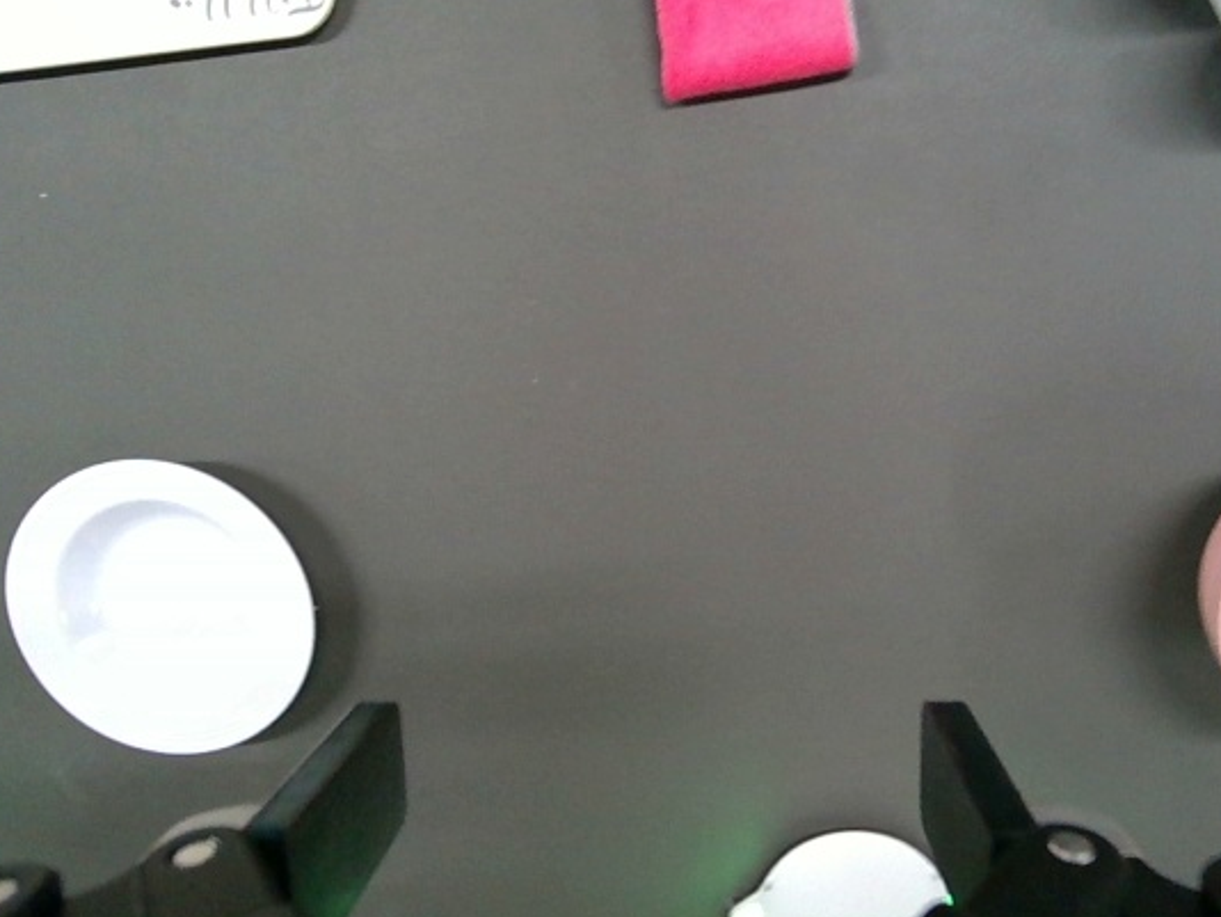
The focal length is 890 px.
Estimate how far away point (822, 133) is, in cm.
56.3
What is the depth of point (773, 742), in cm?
64.5
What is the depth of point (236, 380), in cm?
61.6
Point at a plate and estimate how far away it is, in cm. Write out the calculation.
Pixel: (161, 611)
Edges: (46, 493), (274, 721)
Size in pixels = √((274 - 46)² + (721 - 493)²) = 322 px
Actual size ≈ 22.2 cm
Distance = focal length × actual size / size in pixels = 890 × 22.2 / 322 = 61.4 cm
